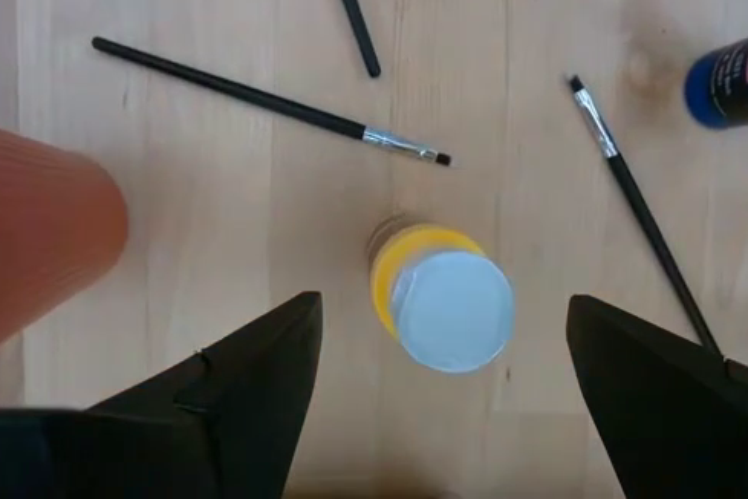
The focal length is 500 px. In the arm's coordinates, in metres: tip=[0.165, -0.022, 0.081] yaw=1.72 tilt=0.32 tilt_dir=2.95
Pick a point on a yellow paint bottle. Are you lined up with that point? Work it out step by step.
Yellow paint bottle: at (438, 299)
Where the gripper would land: (443, 314)
Error right in the image ≈ -0.002 m
Error up in the image ≈ 0.004 m
Image right, in the arm's axes = (cos(yaw), sin(yaw)) = (cos(1.72), sin(1.72)) = (-0.149, 0.989)
Image up, in the arm's axes = (-sin(yaw), cos(yaw)) = (-0.989, -0.149)
Move = error right * image right + error up * image up = -0.002 * (-0.149, 0.989) + 0.004 * (-0.989, -0.149) = (-0.004, -0.003) m
New position = tip + move = (0.165, -0.022) + (-0.004, -0.003) = (0.161, -0.025) m
Length of the move = sqrt((-0.004)^2 + (-0.003)^2) = 0.005 m
Lined up (within 0.02 m)? 0.005 < 0.02, so yes
